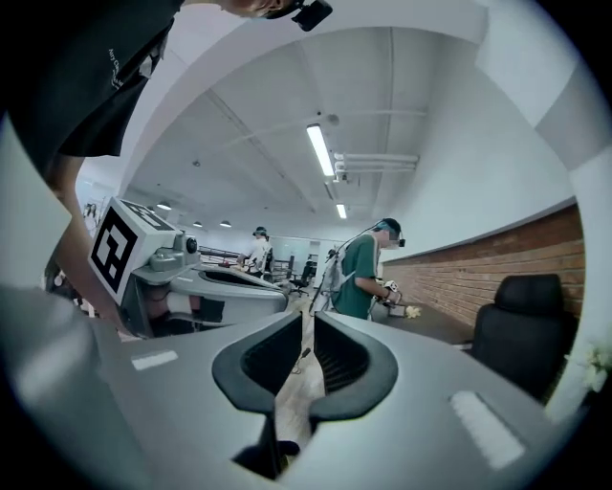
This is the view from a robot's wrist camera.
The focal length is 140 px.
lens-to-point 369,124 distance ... 5.5ft.
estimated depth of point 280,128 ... 6.3ft.
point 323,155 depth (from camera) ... 6.8ft.
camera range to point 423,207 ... 5.2ft.
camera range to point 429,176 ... 4.4ft.
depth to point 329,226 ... 16.2ft.
